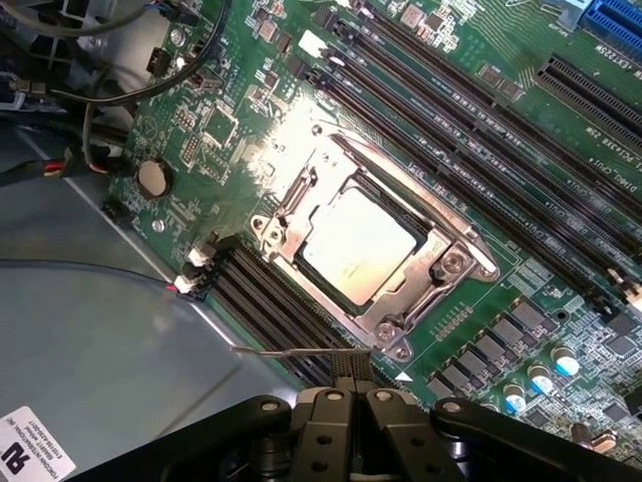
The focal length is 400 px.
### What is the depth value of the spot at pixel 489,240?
0.16 m

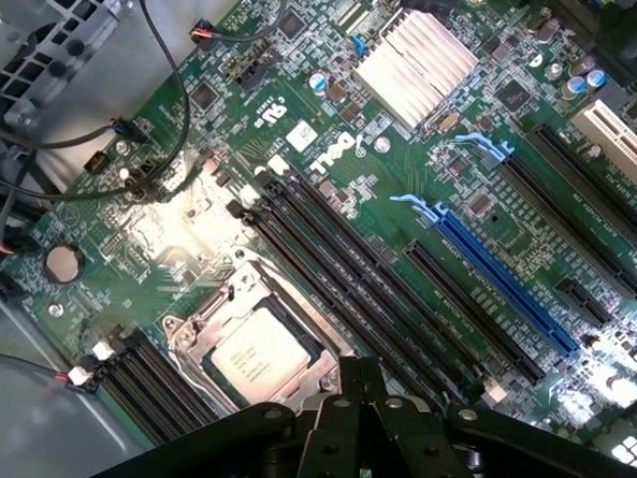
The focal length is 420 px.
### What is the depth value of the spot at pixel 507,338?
0.20 m

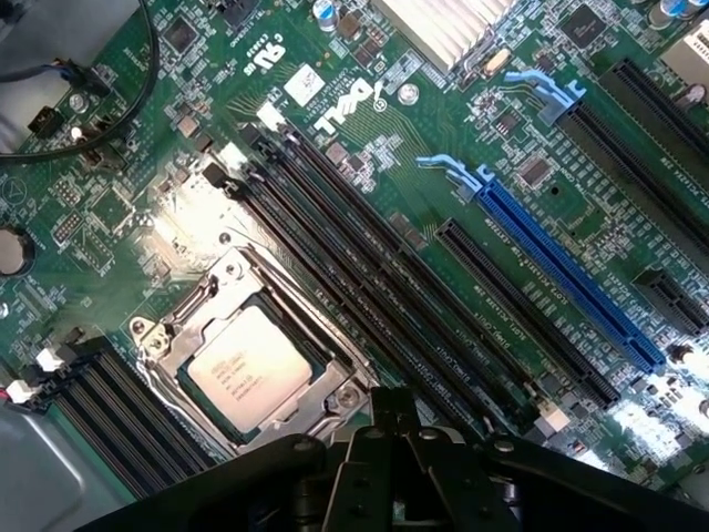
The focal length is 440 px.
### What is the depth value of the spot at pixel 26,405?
0.18 m

